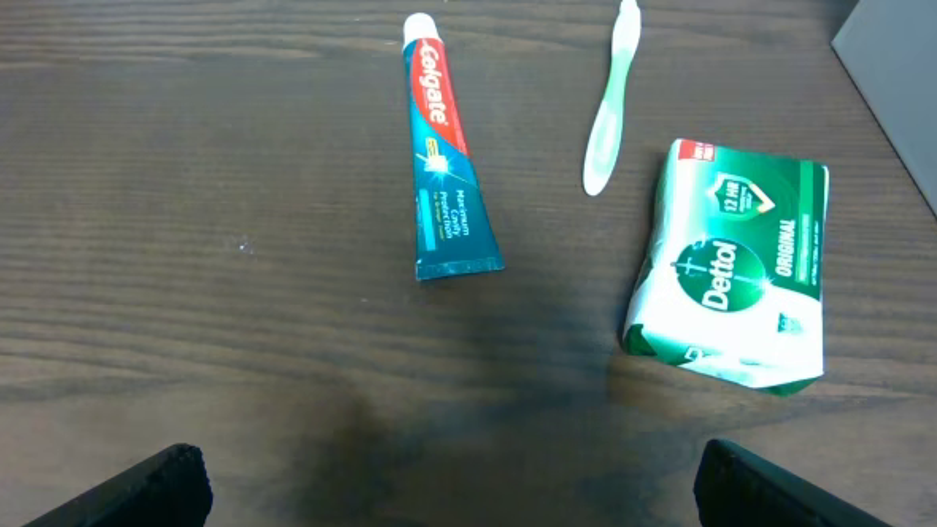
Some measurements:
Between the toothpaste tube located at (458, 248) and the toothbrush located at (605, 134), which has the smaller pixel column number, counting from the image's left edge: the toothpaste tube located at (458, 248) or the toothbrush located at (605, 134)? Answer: the toothpaste tube
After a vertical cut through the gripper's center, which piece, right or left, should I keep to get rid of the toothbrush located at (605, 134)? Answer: left
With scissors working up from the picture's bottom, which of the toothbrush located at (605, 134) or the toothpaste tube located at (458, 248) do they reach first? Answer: the toothpaste tube
